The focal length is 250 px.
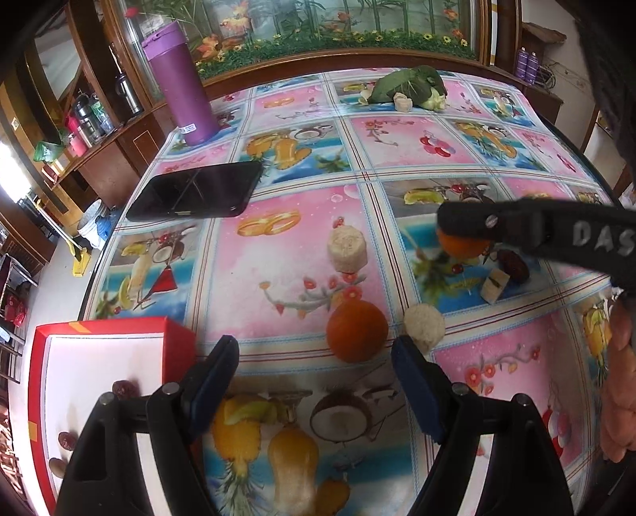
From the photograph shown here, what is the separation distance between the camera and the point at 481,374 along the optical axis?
0.372ft

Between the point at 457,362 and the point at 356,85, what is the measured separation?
0.442 m

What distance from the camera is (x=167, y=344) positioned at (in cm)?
10.9

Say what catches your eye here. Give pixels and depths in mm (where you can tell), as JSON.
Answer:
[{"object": "red box", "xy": [99, 329]}, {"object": "purple tumbler", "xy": [179, 85], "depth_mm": 233}, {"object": "held orange", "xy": [461, 246], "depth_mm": 118}, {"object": "black tablet", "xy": [195, 193], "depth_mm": 223}, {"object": "dark date", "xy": [512, 263], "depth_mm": 135}]

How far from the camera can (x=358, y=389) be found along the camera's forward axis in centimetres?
12.4

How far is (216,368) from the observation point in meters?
0.088

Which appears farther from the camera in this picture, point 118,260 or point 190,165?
point 190,165

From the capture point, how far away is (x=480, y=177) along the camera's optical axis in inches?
7.68

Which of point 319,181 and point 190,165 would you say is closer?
point 319,181

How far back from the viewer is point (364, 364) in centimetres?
13.1

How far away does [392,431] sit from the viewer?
108mm

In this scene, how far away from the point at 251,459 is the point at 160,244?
21.0cm

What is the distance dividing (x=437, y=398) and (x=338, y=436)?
0.070 m

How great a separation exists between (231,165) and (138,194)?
150 mm

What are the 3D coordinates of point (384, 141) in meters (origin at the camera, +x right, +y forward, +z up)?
(0.081, 0.242, 0.150)

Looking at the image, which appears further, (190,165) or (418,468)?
(190,165)

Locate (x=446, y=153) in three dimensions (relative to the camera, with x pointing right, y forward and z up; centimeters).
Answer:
(14.8, 22.0, 13.4)

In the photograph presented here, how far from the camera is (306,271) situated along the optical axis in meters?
0.169
